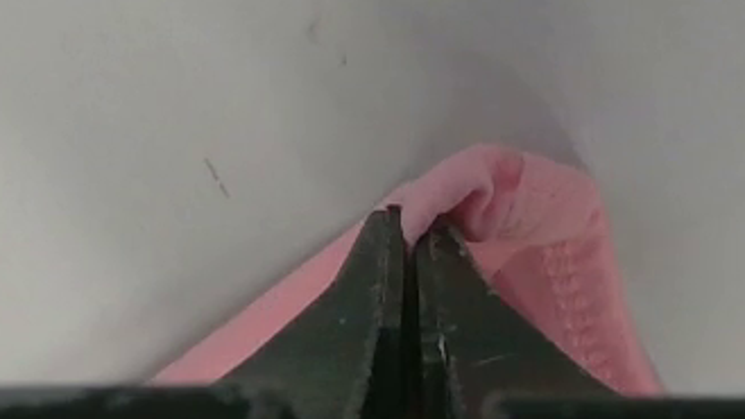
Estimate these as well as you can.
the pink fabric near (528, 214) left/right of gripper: right
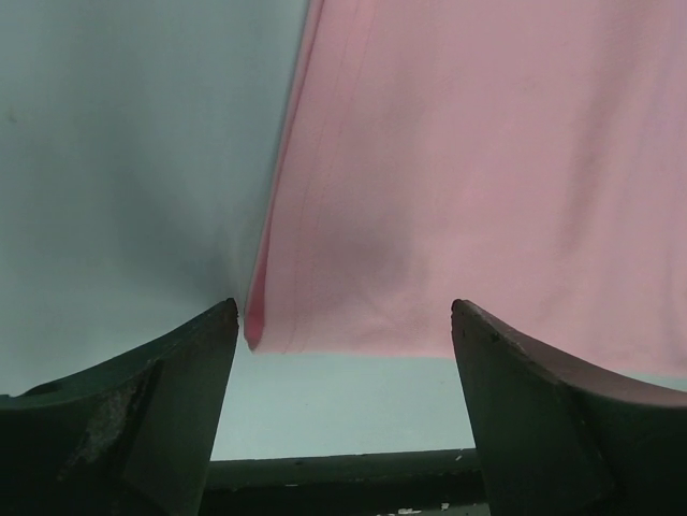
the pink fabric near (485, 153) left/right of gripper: right
